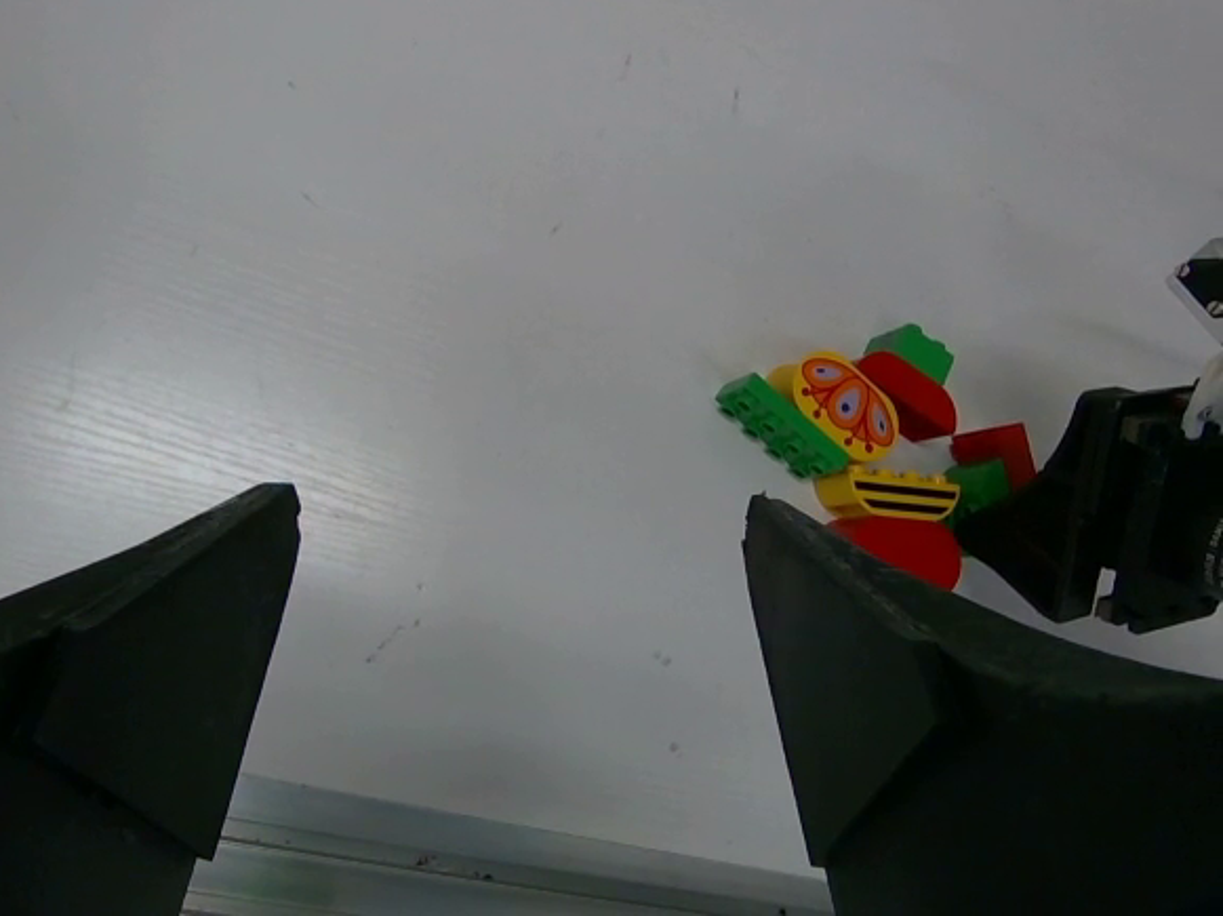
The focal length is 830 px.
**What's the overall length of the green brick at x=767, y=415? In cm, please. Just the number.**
6.4

